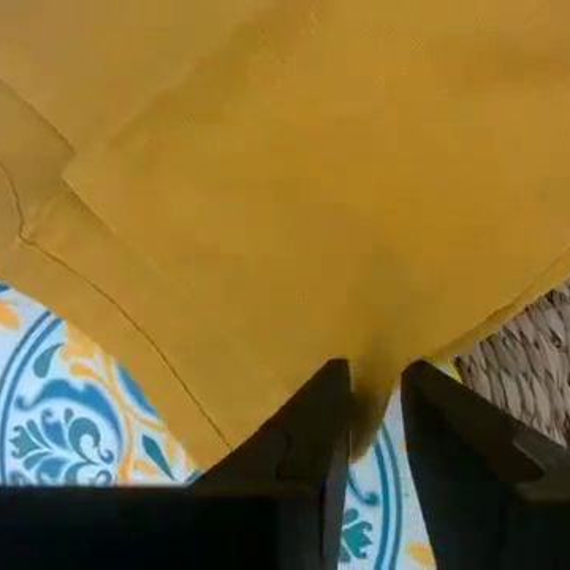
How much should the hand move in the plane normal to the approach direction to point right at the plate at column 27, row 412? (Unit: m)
0.116 m left / 0.050 m down
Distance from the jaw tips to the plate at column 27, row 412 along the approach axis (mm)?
59 mm
